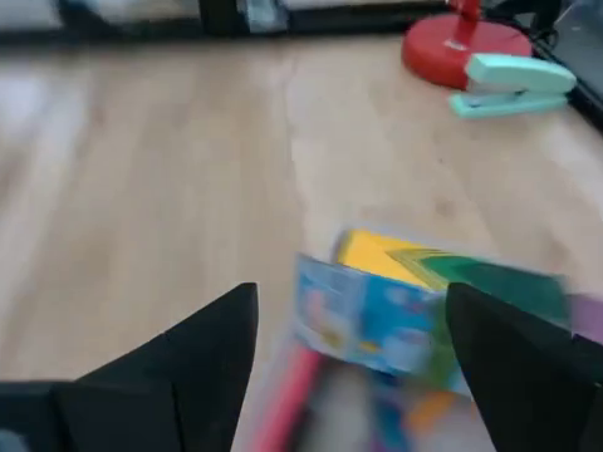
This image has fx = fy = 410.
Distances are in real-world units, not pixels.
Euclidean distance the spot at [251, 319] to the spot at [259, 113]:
34.5 cm
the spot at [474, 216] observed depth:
31.6 cm
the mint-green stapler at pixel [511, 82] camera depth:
38.4 cm
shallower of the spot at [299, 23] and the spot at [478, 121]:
the spot at [478, 121]
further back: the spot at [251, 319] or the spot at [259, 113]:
the spot at [259, 113]
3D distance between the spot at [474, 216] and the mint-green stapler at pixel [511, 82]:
16.2 cm
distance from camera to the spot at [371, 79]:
45.8 cm
